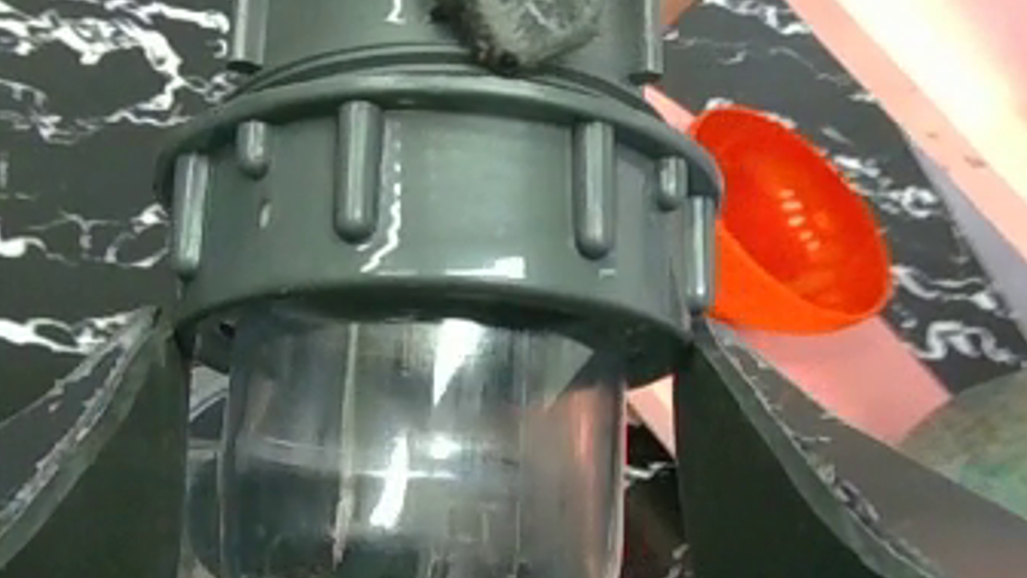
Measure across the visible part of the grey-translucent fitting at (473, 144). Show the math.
Real span ≈ 5.8 cm
Edges: (180, 130), (708, 156)
Span in the image = √((708 − 180)² + (156 − 130)²) = 529 px
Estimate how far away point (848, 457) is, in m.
0.099
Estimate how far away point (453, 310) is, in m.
0.119
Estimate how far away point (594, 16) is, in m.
0.125
